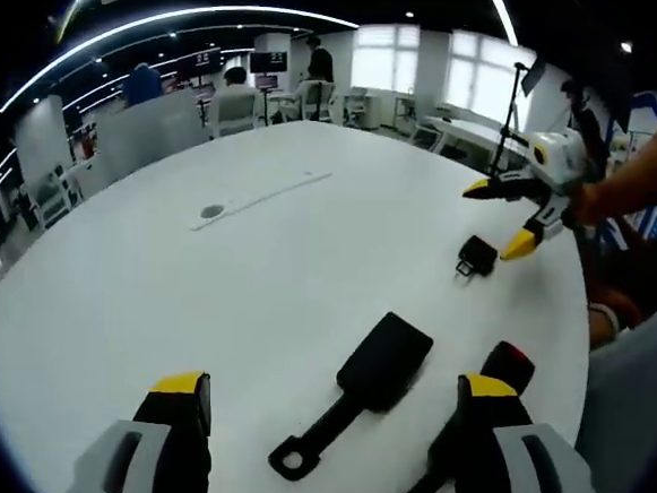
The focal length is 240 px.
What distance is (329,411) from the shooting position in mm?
152

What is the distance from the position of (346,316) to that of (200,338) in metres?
0.149

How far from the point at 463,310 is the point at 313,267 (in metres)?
0.182

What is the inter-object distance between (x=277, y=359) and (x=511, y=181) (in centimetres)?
36.2

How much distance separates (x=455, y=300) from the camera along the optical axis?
0.244 metres

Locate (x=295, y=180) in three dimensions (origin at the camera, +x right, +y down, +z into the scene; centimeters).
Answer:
(-6.5, -13.3, 46.3)

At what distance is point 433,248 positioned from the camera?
1.033 ft

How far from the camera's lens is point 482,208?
0.424 meters

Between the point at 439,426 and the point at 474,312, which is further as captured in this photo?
the point at 474,312

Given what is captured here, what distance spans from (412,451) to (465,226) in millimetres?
352

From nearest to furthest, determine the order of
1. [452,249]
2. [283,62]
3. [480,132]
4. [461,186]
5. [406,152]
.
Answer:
[452,249] → [461,186] → [406,152] → [480,132] → [283,62]

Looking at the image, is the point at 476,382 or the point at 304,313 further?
the point at 304,313

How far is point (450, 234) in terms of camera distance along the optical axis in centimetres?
34.3

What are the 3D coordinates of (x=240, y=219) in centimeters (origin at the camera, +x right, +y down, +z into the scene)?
(-13.7, -4.3, 35.4)

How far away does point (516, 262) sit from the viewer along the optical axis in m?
0.298

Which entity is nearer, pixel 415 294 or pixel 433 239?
pixel 415 294

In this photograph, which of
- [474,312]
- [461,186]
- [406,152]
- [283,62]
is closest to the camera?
[474,312]

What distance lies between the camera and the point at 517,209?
1.465 ft

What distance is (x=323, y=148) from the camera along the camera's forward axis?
25.35 inches

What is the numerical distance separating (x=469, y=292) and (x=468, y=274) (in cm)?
2.9

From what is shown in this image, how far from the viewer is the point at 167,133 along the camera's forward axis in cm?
71.9

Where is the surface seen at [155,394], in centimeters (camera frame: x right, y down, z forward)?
(-7.0, 5.8, 6.3)

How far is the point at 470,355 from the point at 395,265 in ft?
0.465
